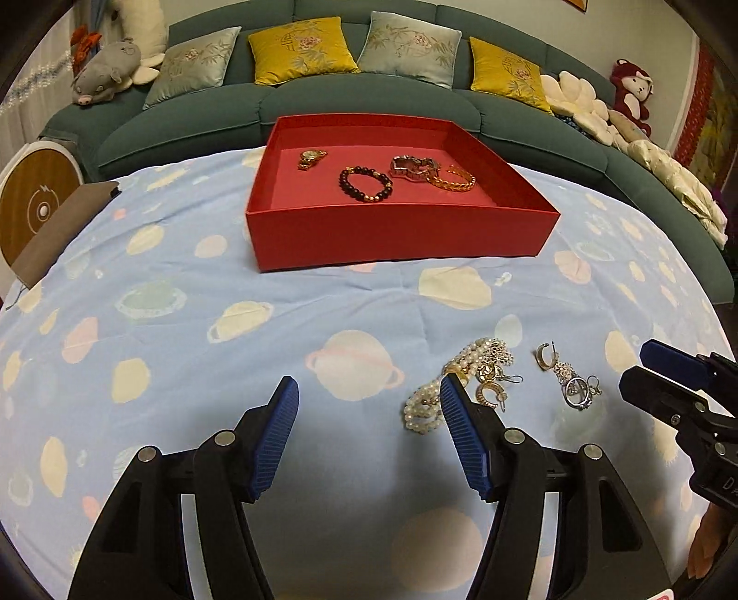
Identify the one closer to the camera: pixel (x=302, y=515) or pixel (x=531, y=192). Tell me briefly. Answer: Pixel (x=302, y=515) is nearer.
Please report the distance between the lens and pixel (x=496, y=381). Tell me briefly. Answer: Looks like 153 millimetres.
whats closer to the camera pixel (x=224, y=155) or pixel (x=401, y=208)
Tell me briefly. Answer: Pixel (x=401, y=208) is closest.
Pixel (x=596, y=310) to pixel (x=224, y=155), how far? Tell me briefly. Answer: The distance is about 461 millimetres.
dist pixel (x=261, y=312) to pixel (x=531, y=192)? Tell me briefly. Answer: Somewhere around 246 millimetres.
